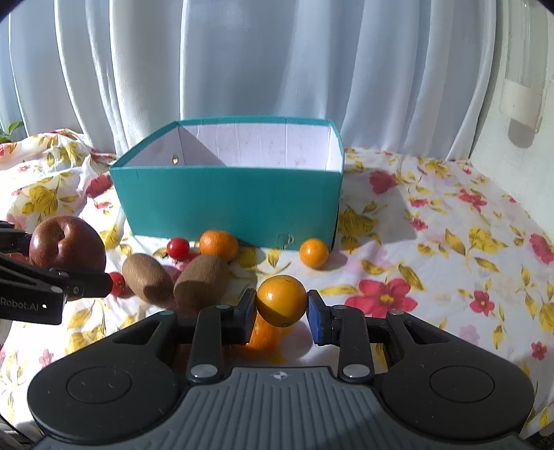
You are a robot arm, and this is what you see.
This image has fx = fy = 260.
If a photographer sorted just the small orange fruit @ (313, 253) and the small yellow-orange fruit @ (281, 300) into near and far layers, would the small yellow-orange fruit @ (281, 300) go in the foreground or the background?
the foreground
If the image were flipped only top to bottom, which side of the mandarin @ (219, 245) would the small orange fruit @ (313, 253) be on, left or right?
right
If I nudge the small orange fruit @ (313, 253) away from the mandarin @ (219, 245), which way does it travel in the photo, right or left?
right
